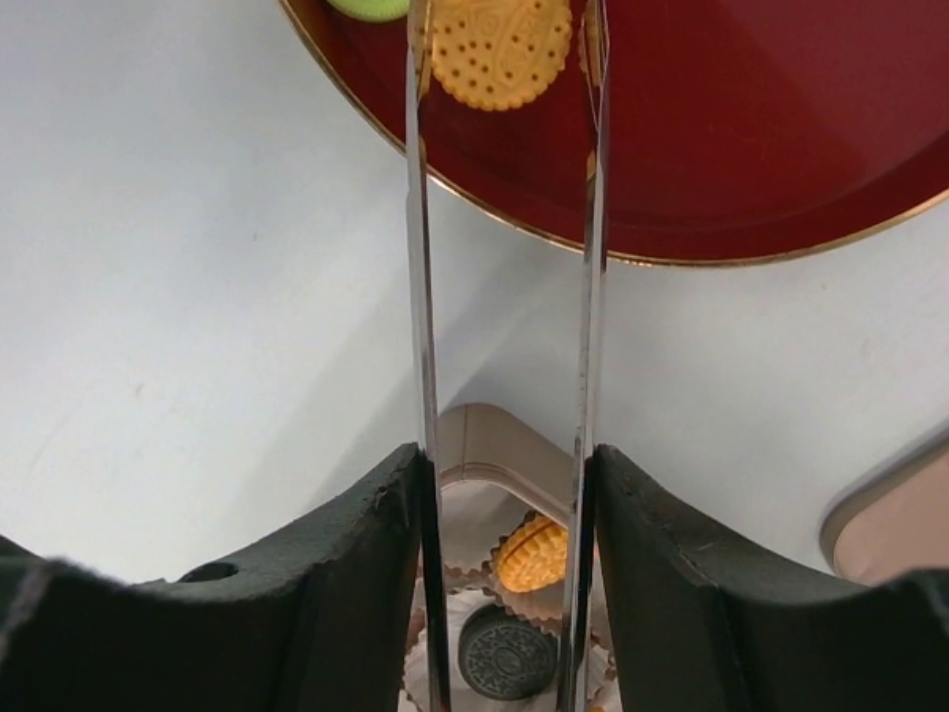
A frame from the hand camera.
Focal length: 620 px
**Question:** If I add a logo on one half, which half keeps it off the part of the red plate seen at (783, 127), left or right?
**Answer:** left

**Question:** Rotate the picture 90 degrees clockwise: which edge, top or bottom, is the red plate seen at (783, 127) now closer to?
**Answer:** bottom

